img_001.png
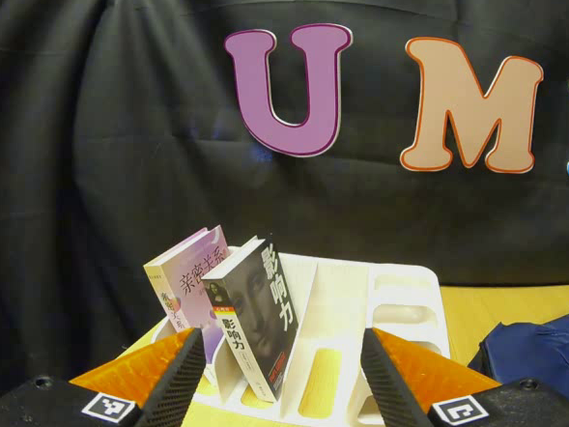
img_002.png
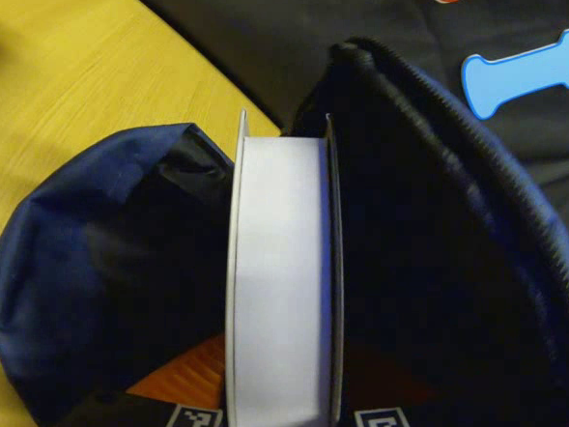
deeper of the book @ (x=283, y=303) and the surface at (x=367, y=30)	The surface at (x=367, y=30)
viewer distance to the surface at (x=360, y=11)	30.5 cm
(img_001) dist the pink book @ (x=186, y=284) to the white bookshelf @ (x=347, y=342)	32.0 cm
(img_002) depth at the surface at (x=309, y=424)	8.3 cm
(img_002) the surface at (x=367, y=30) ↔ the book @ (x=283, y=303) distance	39.7 cm
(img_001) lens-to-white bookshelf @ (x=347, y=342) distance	50.4 cm
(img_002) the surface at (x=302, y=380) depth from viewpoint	8.9 cm
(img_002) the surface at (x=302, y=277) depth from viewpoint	10.2 cm
